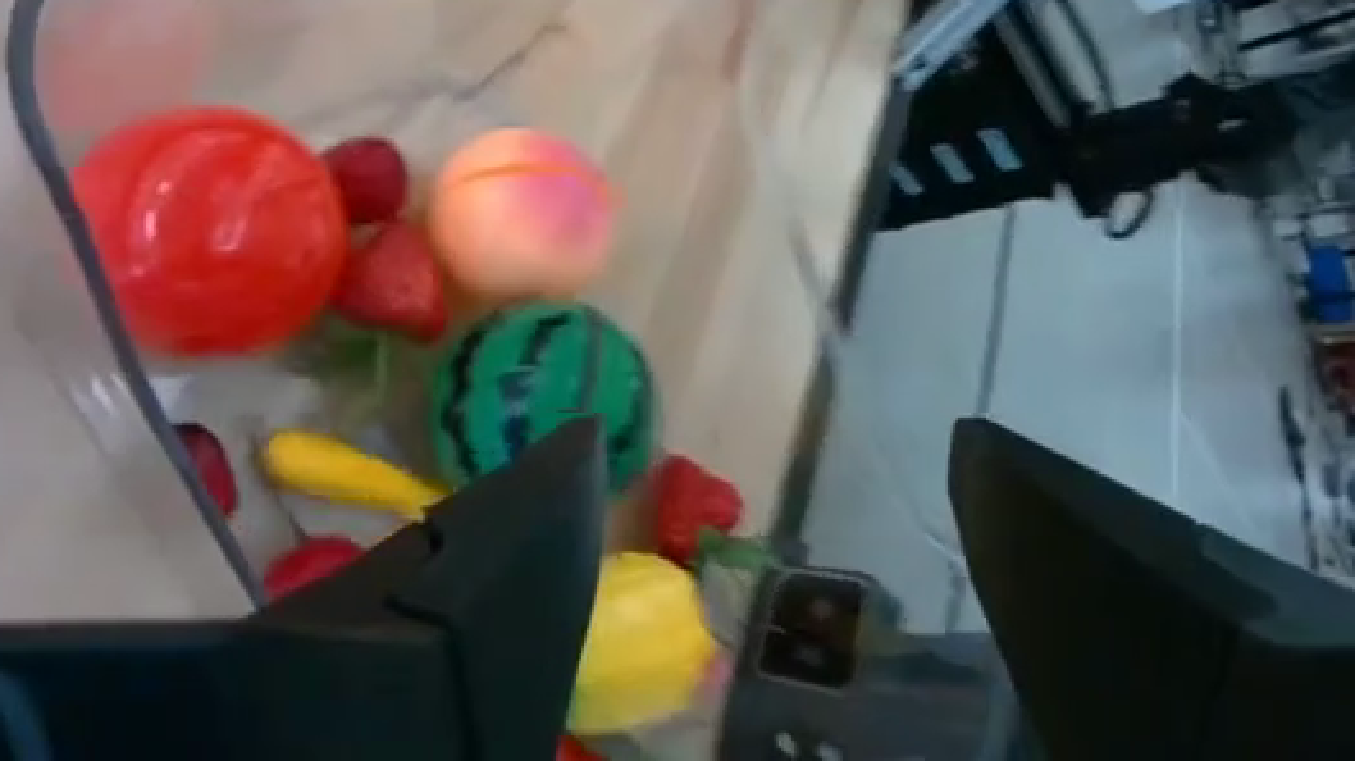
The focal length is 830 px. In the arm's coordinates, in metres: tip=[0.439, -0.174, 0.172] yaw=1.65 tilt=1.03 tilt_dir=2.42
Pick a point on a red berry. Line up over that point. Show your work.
Red berry: at (201, 441)
Going straight down, the gripper lands at: (266, 500)
Error right in the image ≈ -0.023 m
Error up in the image ≈ 0.011 m
Image right, in the arm's axes = (cos(yaw), sin(yaw)) = (cos(1.65), sin(1.65)) = (-0.079, 0.997)
Image up, in the arm's axes = (-sin(yaw), cos(yaw)) = (-0.997, -0.079)
Move = error right × image right + error up × image up = -0.023 × (-0.079, 0.997) + 0.011 × (-0.997, -0.079) = (-0.009, -0.024) m
Target = tip + move = (0.439, -0.174) + (-0.009, -0.024) = (0.430, -0.198) m
Distance to move = √((-0.009)² + (-0.024)²) = 0.026 m
Lined up before moving (within 0.02 m)? 0.026 ≥ 0.02, so no
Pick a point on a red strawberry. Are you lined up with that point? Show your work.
Red strawberry: at (388, 290)
Going straight down, the gripper lands at: (266, 500)
Error right in the image ≈ 0.007 m
Error up in the image ≈ 0.050 m
Image right, in the arm's axes = (cos(yaw), sin(yaw)) = (cos(1.65), sin(1.65)) = (-0.079, 0.997)
Image up, in the arm's axes = (-sin(yaw), cos(yaw)) = (-0.997, -0.079)
Move = error right × image right + error up × image up = 0.007 × (-0.079, 0.997) + 0.050 × (-0.997, -0.079) = (-0.050, 0.003) m
Target = tip + move = (0.439, -0.174) + (-0.050, 0.003) = (0.389, -0.171) m
Distance to move = √((-0.050)² + 0.003²) = 0.050 m
Lined up (within 0.02 m)? 0.050 ≥ 0.02, so no
